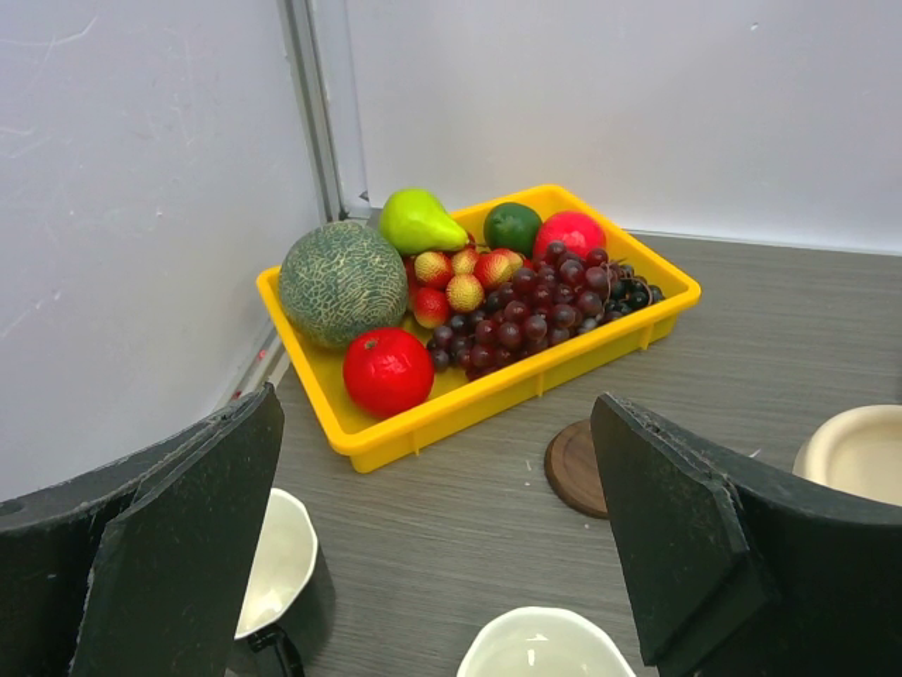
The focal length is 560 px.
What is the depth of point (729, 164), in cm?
64.9
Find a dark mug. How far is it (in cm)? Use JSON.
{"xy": [283, 631], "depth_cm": 28.4}
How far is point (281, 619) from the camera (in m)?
0.277
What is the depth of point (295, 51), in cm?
62.9
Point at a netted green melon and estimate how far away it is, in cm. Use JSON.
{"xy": [343, 278], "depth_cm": 47.1}
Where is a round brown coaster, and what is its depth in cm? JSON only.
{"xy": [571, 464], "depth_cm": 44.0}
